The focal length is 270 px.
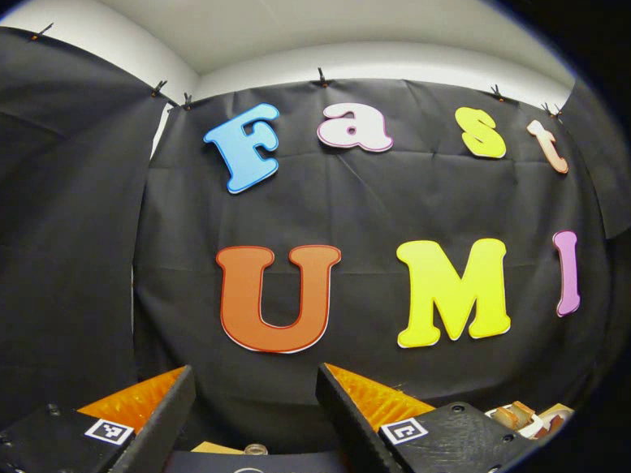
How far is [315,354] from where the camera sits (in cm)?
53.4

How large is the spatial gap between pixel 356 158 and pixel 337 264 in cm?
34.5

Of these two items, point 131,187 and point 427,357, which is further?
point 131,187

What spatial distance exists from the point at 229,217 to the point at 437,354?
0.674 meters

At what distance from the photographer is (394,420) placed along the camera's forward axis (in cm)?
7.8

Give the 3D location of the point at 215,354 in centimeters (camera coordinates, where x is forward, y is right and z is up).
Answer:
(52.8, -23.1, -32.2)

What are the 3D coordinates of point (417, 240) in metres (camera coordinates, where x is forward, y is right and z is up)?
(0.626, 0.263, -0.008)

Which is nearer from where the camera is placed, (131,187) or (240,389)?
(240,389)

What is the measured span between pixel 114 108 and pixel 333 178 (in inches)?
30.07

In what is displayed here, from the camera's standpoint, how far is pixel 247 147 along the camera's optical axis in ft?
2.398

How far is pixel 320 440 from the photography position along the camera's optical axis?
454mm

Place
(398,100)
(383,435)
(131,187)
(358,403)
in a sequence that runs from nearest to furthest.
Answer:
(383,435) → (358,403) → (131,187) → (398,100)

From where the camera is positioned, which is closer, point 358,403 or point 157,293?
point 358,403

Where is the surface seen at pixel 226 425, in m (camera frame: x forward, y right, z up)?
(0.467, -0.202, -0.553)

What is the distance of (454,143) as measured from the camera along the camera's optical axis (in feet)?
2.276

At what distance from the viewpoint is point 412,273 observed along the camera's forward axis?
1.967ft

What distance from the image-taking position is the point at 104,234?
20.31 inches

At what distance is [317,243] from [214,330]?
0.347 m

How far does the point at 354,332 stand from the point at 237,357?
11.16 inches

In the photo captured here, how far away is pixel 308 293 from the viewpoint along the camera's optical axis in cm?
58.2

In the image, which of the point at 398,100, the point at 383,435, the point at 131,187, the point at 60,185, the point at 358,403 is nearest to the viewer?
the point at 383,435

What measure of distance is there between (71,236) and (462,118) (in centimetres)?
125.7

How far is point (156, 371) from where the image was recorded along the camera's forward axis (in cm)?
51.3
